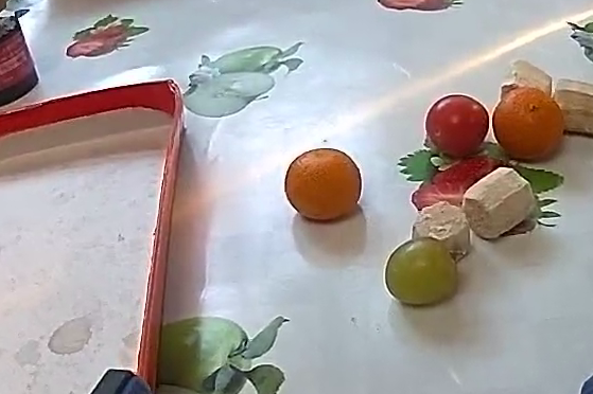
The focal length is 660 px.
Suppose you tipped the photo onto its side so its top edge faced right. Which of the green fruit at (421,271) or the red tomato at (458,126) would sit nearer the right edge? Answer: the red tomato
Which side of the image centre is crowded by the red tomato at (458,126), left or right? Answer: right
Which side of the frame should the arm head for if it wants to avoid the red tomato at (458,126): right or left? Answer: left
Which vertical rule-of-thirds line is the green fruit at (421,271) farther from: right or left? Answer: left
